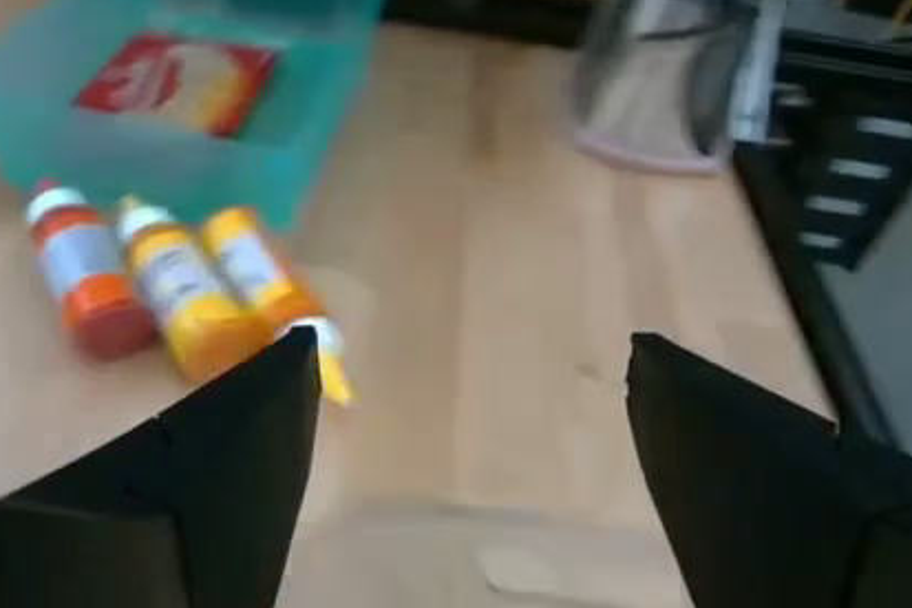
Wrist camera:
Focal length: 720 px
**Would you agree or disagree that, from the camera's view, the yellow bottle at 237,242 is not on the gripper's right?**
agree

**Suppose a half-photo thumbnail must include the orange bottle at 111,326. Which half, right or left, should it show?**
left

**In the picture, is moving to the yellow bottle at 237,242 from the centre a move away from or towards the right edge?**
away from

